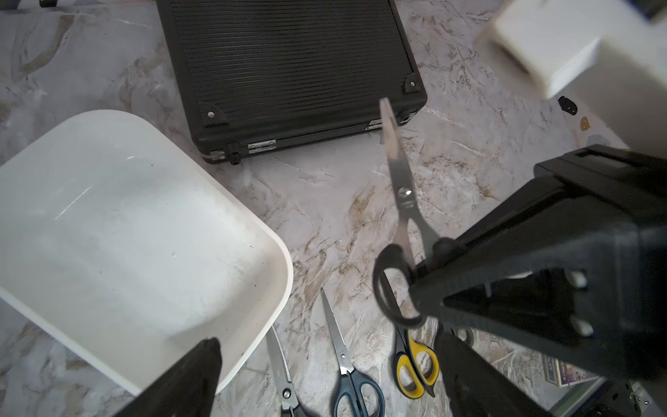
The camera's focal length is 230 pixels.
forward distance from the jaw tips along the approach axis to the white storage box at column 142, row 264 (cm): 13.7
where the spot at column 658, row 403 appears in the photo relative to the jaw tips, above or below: below
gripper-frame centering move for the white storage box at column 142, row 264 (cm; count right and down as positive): (-20.0, 6.9)
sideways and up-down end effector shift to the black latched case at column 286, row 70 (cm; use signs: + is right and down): (-4.9, -10.4)
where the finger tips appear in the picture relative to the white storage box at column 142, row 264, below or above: below
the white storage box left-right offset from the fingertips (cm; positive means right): -20.0
